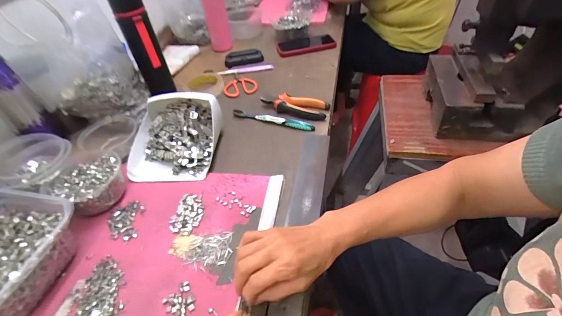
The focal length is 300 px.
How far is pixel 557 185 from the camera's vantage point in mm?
267

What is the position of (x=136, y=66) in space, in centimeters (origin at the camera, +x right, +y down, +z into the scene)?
(-32.4, -20.6, 66.8)

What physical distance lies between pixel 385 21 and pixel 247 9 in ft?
1.705

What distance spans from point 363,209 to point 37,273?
1.361 feet

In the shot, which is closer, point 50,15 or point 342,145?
point 50,15

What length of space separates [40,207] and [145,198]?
0.140 m

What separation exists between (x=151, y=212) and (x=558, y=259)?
494mm

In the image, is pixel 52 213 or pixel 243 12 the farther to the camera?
pixel 243 12

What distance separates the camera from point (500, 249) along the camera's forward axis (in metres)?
0.633

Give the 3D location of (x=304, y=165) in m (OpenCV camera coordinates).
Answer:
(0.041, 0.014, 0.524)

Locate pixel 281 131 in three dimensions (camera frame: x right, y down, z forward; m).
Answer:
(0.000, -0.053, 0.606)

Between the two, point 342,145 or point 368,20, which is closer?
point 368,20

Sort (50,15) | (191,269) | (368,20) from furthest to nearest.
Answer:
(368,20) → (50,15) → (191,269)

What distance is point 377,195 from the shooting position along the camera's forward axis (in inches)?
16.08

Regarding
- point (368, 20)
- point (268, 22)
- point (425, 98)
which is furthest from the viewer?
point (368, 20)

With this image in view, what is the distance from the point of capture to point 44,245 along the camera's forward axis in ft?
1.248

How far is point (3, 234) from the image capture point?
0.429 metres

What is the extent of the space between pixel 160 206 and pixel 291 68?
20.01 inches

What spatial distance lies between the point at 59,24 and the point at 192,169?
1.182ft

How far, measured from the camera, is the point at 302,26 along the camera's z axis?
0.950 meters

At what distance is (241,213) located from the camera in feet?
1.490

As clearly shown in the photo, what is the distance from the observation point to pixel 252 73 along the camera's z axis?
797 mm

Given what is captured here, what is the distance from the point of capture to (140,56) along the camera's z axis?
2.144ft
